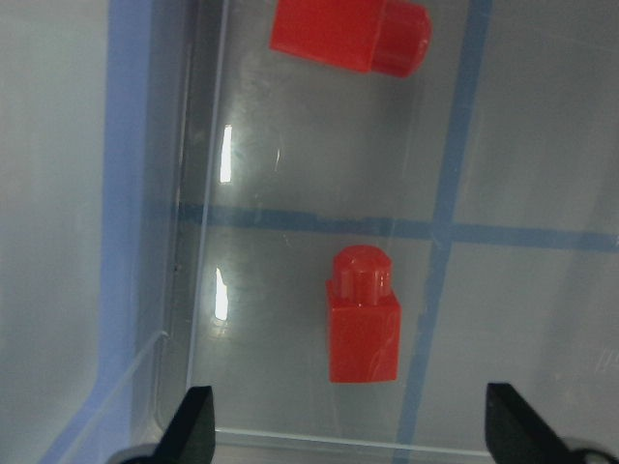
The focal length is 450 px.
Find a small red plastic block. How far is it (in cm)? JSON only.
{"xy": [363, 330], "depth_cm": 19.4}
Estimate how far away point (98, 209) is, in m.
0.142
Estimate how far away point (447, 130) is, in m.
0.207
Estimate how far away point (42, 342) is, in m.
0.124
